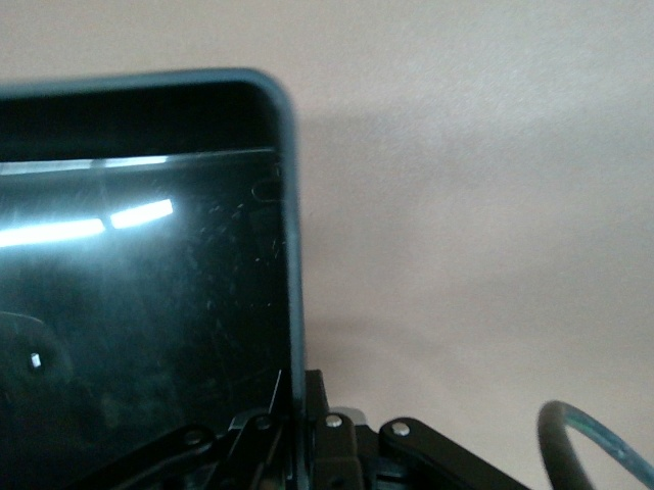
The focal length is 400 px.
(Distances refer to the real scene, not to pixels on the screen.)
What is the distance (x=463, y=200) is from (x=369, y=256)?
5.8 centimetres

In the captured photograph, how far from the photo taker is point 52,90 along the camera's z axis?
0.372 feet

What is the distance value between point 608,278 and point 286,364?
0.187 meters

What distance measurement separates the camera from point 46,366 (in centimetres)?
21.9

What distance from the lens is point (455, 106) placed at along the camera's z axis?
20.2 centimetres

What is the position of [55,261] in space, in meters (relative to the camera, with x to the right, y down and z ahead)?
(-0.146, 0.008, 0.208)

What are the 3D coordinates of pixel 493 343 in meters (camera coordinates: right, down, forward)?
(0.093, 0.055, 0.225)

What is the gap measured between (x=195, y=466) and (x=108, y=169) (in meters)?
0.157

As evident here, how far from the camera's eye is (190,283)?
0.697ft

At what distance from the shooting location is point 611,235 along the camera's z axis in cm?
21.6

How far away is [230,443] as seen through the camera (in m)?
0.115

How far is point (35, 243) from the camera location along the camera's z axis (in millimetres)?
206

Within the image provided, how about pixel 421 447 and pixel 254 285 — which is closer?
pixel 421 447

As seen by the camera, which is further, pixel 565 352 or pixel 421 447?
pixel 565 352

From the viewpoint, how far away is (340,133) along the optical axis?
0.665 feet

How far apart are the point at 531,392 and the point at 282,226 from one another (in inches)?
6.88

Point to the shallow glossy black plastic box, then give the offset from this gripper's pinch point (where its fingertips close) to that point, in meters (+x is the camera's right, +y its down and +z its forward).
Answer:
(293, 256), offset (0.000, -0.057, -0.039)

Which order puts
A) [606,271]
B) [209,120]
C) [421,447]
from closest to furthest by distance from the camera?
[421,447], [209,120], [606,271]
